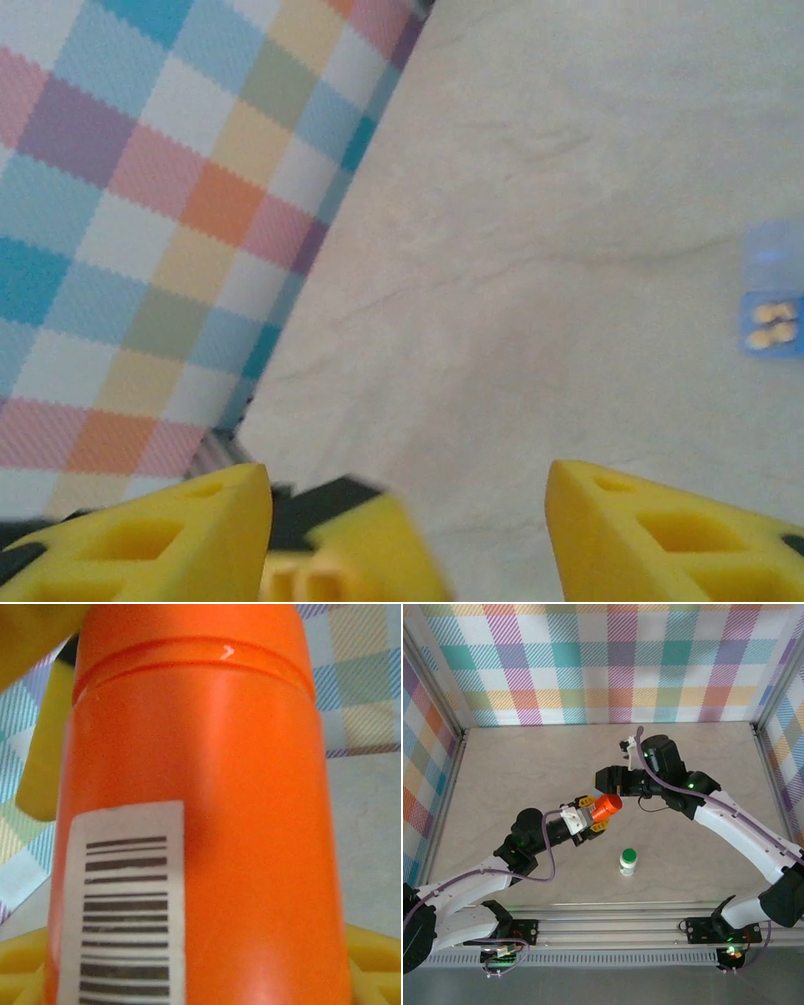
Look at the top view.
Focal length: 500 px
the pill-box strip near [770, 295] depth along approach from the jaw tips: 0.21 m.
